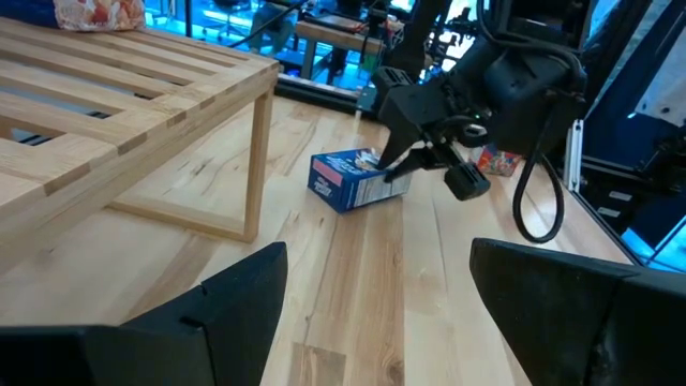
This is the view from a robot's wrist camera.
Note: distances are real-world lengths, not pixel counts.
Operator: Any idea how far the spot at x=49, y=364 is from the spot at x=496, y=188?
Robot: 0.635 meters.
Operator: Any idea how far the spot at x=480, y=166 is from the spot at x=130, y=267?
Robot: 0.567 meters.
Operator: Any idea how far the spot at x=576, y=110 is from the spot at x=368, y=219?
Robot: 0.239 meters.
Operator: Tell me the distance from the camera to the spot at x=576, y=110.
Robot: 0.266 meters.
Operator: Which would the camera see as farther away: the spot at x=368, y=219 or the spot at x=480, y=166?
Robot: The spot at x=480, y=166.
